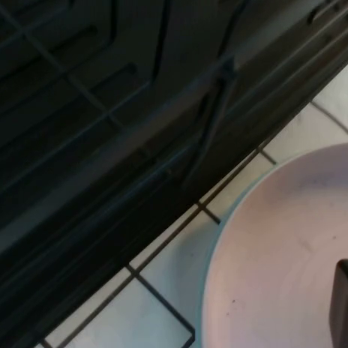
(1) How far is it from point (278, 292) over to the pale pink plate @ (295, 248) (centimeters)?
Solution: 3.0 centimeters
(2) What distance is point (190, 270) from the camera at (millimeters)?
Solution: The camera is 269 millimeters from point (190, 270).
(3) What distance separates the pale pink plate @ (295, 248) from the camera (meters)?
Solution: It's roughly 0.280 meters from the lens.
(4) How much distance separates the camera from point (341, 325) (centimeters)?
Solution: Point (341, 325) sits about 10.6 centimeters away.
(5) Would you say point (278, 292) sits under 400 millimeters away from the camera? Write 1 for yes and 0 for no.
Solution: 1
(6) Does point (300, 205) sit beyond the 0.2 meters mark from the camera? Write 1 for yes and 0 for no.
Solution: 1
